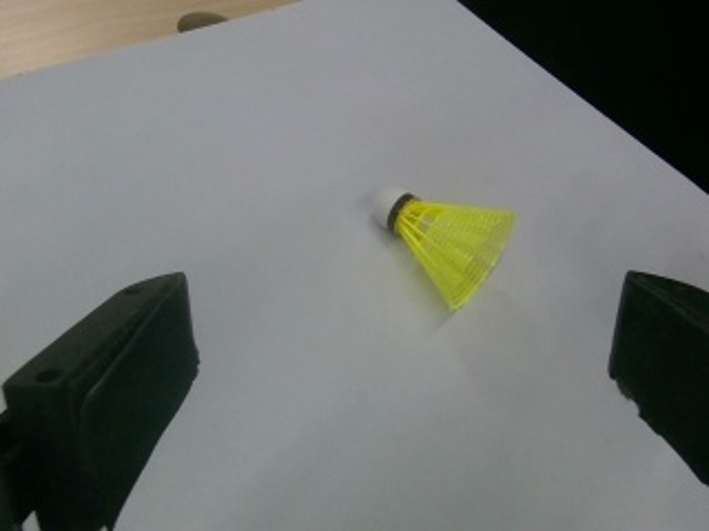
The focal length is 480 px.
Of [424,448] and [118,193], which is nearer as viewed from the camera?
[424,448]

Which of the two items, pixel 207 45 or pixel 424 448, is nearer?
pixel 424 448

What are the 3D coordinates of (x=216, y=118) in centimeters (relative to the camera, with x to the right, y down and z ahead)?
(-9.2, -9.8, 31.8)

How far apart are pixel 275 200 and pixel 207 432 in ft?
0.47

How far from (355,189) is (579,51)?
2.276 ft

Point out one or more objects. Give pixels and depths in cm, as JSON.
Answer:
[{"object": "shuttlecock", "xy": [448, 237], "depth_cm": 26.0}]

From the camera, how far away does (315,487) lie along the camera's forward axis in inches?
8.53

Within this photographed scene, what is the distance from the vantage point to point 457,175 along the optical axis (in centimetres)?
35.7

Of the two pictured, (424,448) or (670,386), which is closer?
(670,386)

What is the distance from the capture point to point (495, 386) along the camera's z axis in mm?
272

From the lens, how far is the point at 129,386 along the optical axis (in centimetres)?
7.2

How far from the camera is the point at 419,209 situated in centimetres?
28.5

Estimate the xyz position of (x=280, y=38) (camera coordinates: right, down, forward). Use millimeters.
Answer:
(-60, -182, 383)

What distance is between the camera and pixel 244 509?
0.20 m

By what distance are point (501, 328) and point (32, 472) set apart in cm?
26.7

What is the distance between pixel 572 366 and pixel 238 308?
8.02 inches

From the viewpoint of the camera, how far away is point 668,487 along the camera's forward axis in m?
0.27

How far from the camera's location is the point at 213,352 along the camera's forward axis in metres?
0.24
